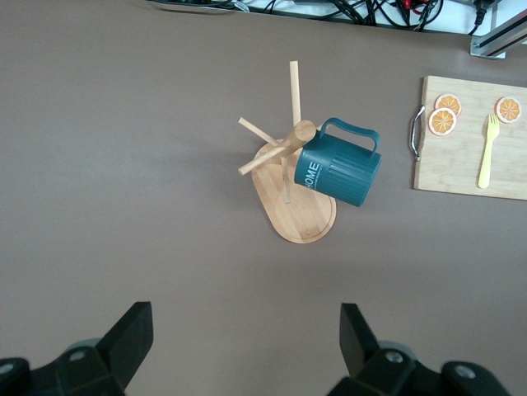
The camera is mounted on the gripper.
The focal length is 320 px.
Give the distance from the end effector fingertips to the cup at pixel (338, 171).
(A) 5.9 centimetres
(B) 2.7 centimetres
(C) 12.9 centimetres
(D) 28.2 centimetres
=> (D) 28.2 centimetres
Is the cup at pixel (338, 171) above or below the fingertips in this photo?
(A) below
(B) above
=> (B) above
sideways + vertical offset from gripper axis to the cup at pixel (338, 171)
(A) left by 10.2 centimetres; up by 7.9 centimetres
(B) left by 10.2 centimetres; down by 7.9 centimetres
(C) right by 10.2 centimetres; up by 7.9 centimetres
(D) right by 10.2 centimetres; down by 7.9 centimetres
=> (C) right by 10.2 centimetres; up by 7.9 centimetres
